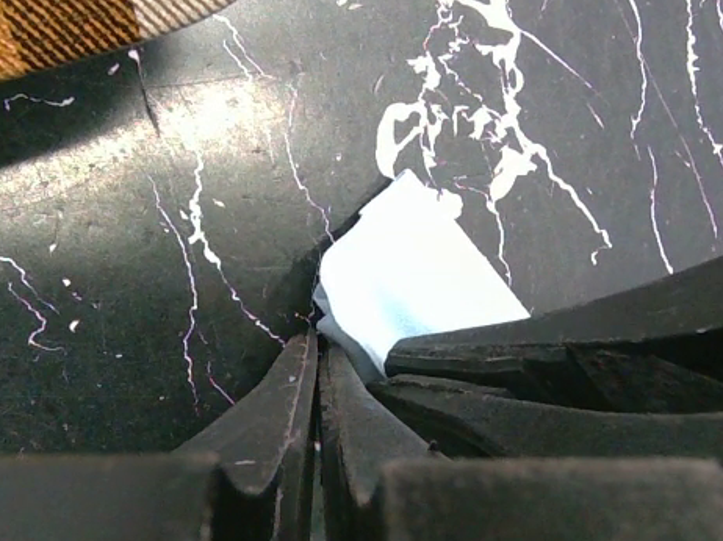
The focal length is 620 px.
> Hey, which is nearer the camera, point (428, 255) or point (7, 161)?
Point (7, 161).
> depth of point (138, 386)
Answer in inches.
5.2 in.
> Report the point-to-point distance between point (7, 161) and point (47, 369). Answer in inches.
1.7 in.
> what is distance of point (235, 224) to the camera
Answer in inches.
5.6 in.
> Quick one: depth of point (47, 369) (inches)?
4.8 in.
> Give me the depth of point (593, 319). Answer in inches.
4.0 in.
